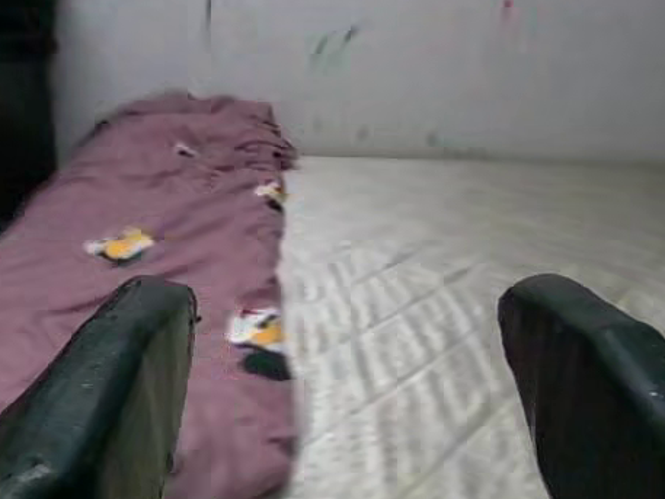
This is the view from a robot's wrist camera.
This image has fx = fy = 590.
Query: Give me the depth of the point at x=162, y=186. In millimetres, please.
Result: About 1065 mm
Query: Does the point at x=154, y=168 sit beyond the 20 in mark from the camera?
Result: Yes
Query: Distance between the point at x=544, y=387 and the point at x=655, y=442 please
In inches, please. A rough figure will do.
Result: About 1 in
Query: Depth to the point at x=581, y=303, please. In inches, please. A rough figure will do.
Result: About 3 in
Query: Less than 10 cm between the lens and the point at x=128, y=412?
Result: Yes
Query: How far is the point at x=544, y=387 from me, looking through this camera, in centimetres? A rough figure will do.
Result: About 9 cm
